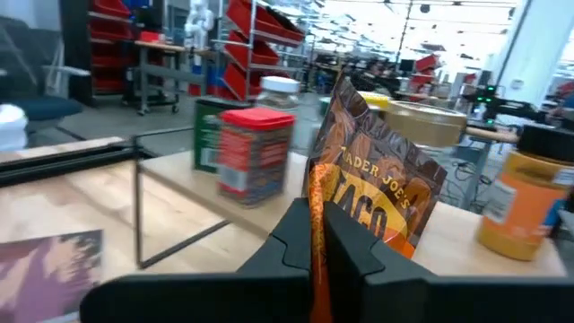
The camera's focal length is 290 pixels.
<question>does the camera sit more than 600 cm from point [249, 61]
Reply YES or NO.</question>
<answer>NO</answer>
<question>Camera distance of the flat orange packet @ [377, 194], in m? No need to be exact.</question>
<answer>Its depth is about 0.13 m.</answer>
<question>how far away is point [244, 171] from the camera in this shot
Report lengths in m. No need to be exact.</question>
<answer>Depth: 0.25 m.</answer>
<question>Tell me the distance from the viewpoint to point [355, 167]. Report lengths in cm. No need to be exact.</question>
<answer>13 cm, roughly.</answer>
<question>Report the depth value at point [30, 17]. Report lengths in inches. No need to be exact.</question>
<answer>Approximately 142 in.</answer>
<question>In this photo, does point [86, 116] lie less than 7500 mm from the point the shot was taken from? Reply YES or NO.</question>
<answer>YES</answer>
